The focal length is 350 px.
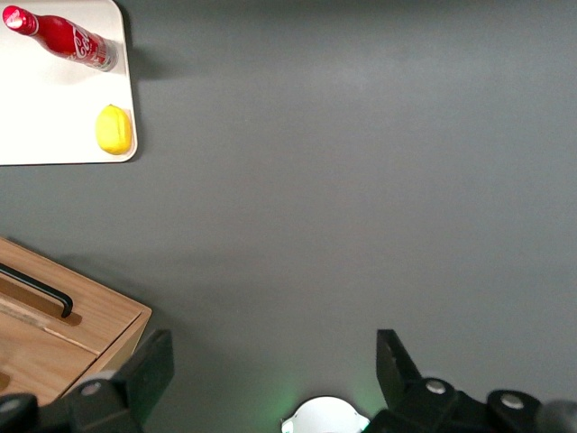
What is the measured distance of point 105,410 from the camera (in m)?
0.083

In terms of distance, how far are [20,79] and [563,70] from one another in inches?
37.17

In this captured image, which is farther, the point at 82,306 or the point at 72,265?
the point at 72,265

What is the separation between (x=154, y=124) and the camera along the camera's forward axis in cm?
61.7

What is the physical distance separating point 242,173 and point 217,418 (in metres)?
0.533

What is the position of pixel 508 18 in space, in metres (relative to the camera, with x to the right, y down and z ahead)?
(0.365, -0.335, 0.580)

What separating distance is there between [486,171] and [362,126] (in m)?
0.245

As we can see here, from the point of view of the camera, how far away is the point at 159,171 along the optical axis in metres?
0.636

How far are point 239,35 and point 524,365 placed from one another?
2.815 feet

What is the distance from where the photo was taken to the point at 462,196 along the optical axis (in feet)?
2.118

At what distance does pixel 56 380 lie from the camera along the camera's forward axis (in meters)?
0.471

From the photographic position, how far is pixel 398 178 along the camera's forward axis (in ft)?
2.094

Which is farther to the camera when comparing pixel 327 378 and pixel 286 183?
pixel 327 378

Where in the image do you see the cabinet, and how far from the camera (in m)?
[99, 320], 0.606 m

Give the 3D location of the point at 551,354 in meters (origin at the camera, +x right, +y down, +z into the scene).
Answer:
(0.539, 0.288, 0.717)

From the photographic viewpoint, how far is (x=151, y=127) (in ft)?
2.030

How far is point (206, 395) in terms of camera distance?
736mm

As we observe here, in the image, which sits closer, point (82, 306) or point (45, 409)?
point (45, 409)
